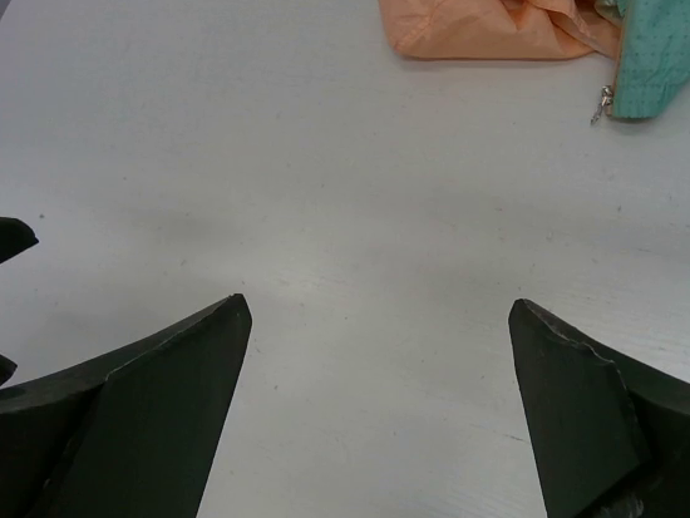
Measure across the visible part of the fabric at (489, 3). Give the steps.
Real size: about 15.8 cm
Endpoints: (379, 3), (591, 3)
Size in the image = 591 - 379 = 212 px
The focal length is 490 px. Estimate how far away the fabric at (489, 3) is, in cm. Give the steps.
Distance = focal length * real size / size in the image = 490 * 15.8 / 212 = 36.5 cm
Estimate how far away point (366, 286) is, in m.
0.357
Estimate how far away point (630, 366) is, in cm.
9.5
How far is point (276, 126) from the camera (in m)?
0.431
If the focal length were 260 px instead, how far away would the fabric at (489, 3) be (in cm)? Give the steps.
Distance = focal length * real size / size in the image = 260 * 15.8 / 212 = 19.4 cm
